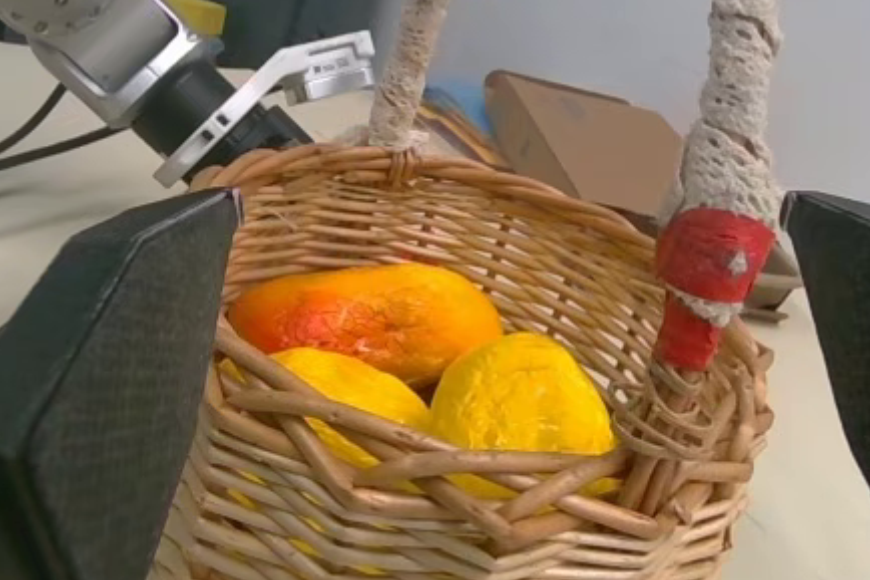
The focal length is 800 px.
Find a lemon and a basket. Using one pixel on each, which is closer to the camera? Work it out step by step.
Lemon: at (516, 394), depth ~ 20.5 cm
Basket: at (297, 554), depth ~ 16.3 cm
Depths: 16.3 < 20.5
Closer: basket
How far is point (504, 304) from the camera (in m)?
0.340
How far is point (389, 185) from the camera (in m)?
0.324
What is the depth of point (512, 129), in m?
0.707
